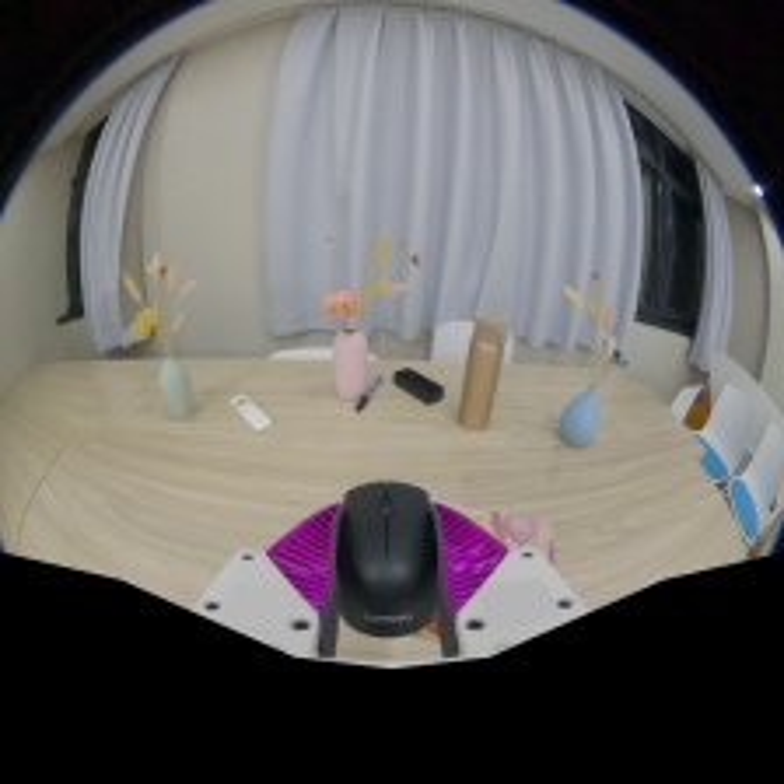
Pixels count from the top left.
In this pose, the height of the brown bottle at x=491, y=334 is 20.7 cm.
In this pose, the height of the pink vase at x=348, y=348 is 14.4 cm.
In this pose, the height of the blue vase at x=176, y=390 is 12.7 cm.
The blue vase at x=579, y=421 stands 11.1 cm high.
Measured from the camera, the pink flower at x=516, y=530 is 37.1 cm away.
